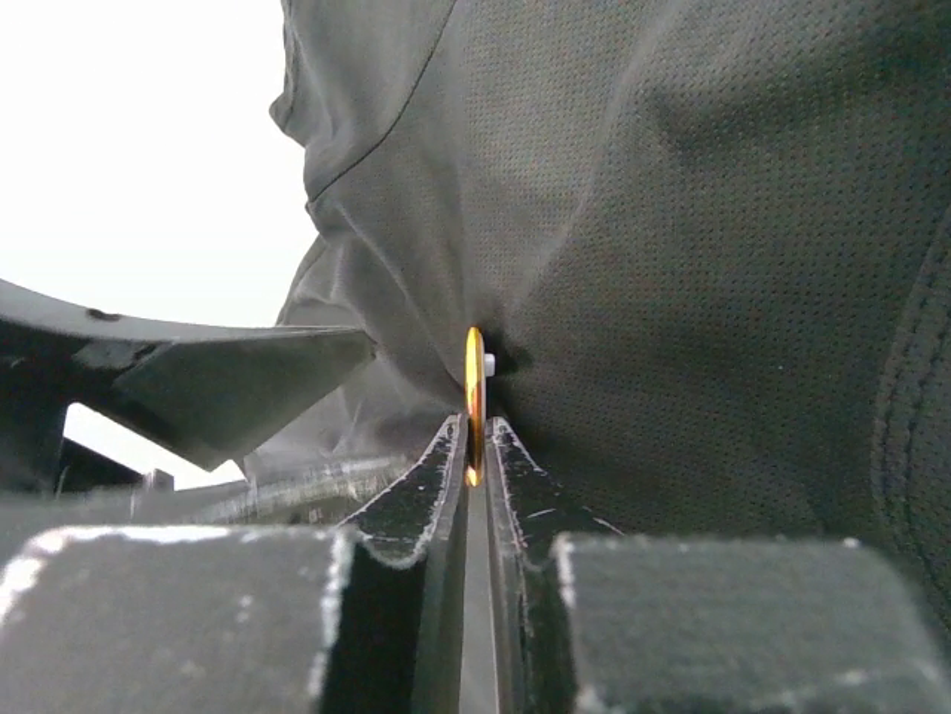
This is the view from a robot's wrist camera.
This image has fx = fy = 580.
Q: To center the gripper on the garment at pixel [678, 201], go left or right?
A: right
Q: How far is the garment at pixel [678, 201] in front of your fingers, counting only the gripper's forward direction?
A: 8 millimeters
